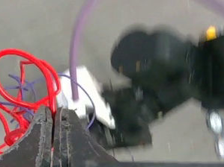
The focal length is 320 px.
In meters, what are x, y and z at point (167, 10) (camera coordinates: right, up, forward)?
(0.111, 0.150, 0.682)

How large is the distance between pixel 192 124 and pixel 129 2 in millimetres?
261

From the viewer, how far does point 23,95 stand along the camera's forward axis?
1.605ft

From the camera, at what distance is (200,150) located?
0.616 metres

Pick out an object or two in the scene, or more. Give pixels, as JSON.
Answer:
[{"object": "curly thin red wire", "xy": [12, 51]}]

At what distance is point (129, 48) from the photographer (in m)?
0.344

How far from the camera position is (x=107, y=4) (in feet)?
2.024

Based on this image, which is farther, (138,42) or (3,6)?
(3,6)

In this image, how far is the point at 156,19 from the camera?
26.00 inches

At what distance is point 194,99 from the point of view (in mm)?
365

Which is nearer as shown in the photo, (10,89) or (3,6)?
(10,89)

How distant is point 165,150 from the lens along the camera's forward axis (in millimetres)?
583

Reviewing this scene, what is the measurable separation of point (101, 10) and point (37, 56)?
0.162m

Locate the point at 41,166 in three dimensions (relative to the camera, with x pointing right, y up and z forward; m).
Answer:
(-0.017, -0.021, 0.079)

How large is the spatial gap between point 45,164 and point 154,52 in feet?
0.827

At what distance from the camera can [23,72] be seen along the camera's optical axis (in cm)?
49.3

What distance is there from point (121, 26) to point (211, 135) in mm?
263

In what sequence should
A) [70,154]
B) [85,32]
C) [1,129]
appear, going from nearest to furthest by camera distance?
[70,154]
[1,129]
[85,32]
